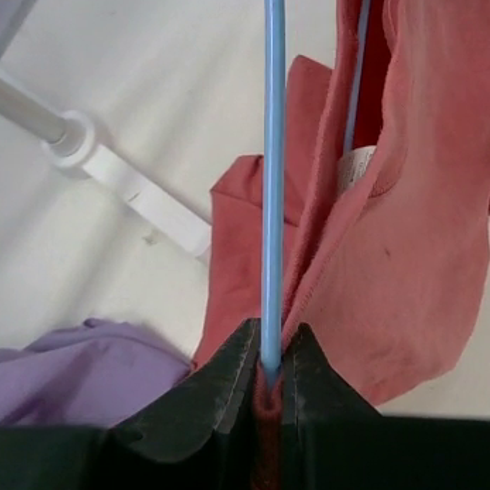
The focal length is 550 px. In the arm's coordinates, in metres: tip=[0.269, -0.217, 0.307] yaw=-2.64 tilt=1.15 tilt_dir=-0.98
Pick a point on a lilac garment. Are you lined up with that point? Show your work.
Lilac garment: pixel (92, 373)
Going straight down, the gripper lands at: (358, 388)
Gap right in the picture ≈ -0.208 m
Gap up in the picture ≈ 0.011 m
Picture right, in the arm's axes = (cos(yaw), sin(yaw)) = (cos(-2.64), sin(-2.64)) = (-0.877, -0.481)
Picture up, in the arm's axes = (-sin(yaw), cos(yaw)) = (0.481, -0.877)
Move = gap right * picture right + gap up * picture up = -0.208 * (-0.877, -0.481) + 0.011 * (0.481, -0.877) = (0.188, 0.090) m
Goal = tip + move = (0.269, -0.217) + (0.188, 0.090) = (0.457, -0.127) m
Distance to move = sqrt(0.188^2 + 0.090^2) = 0.208 m
Lined up (within 0.02 m)? 0.208 >= 0.02, so no
